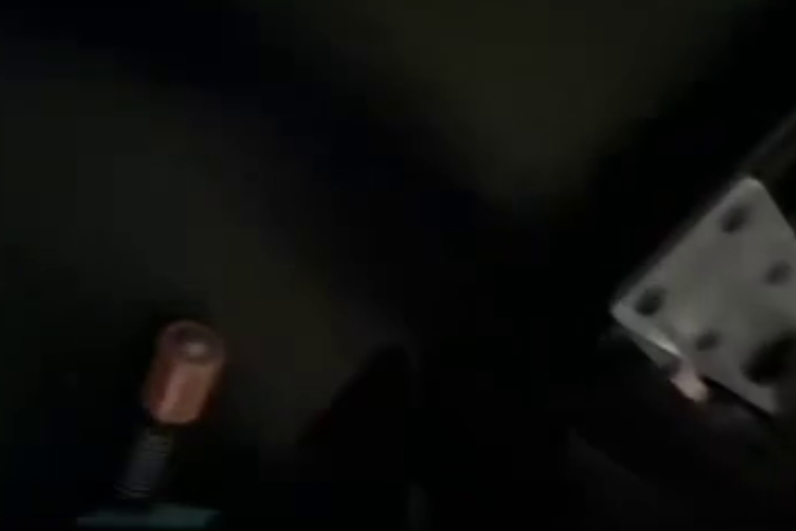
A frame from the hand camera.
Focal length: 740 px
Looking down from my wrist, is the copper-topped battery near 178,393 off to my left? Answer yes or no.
yes
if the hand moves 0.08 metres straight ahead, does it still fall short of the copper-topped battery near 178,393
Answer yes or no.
no
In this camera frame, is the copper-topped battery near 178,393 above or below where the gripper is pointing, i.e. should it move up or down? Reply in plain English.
Looks like down.
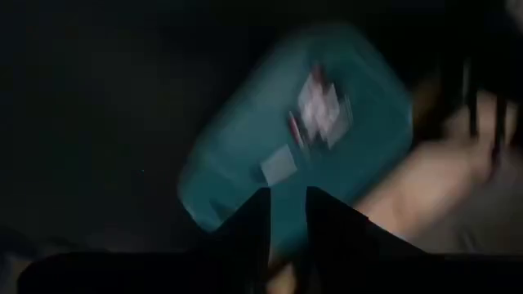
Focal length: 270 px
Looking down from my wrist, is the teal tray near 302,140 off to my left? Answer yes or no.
no
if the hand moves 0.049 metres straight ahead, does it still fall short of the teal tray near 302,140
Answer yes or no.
yes
